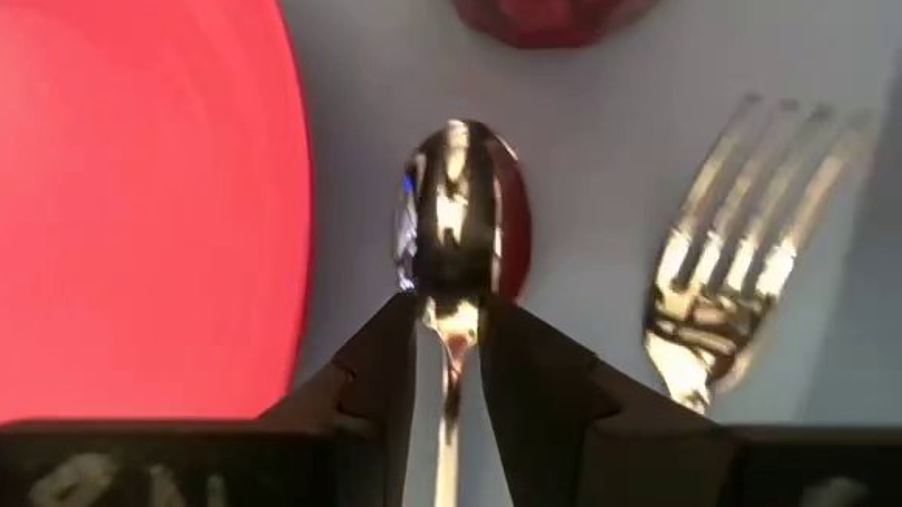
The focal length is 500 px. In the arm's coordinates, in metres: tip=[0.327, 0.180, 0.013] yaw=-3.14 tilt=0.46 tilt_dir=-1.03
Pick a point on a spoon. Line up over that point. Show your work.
Spoon: pixel (456, 203)
Where the gripper would land: (460, 310)
Error right in the image ≈ -0.001 m
Error up in the image ≈ 0.025 m
Image right, in the arm's axes = (cos(yaw), sin(yaw)) = (cos(-3.14), sin(-3.14)) = (-1.000, -0.002)
Image up, in the arm's axes = (-sin(yaw), cos(yaw)) = (0.002, -1.000)
Move = error right × image right + error up × image up = -0.001 × (-1.000, -0.002) + 0.025 × (0.002, -1.000) = (0.001, -0.025) m
New position = tip + move = (0.327, 0.180) + (0.001, -0.025) = (0.328, 0.155) m
Length of the move = √(0.001² + (-0.025)²) = 0.025 m
Lined up to begin with (within 0.02 m)? 0.025 ≥ 0.02, so no
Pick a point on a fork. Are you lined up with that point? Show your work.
Fork: pixel (730, 244)
Where the gripper would land: (460, 310)
Error right in the image ≈ 0.063 m
Error up in the image ≈ 0.016 m
Image right, in the arm's axes = (cos(yaw), sin(yaw)) = (cos(-3.14), sin(-3.14)) = (-1.000, -0.002)
Image up, in the arm's axes = (-sin(yaw), cos(yaw)) = (0.002, -1.000)
Move = error right × image right + error up × image up = 0.063 × (-1.000, -0.002) + 0.016 × (0.002, -1.000) = (-0.063, -0.016) m
New position = tip + move = (0.327, 0.180) + (-0.063, -0.016) = (0.264, 0.164) m
Length of the move = √((-0.063)² + (-0.016)²) = 0.065 m
Lined up (within 0.02 m)? 0.065 ≥ 0.02, so no
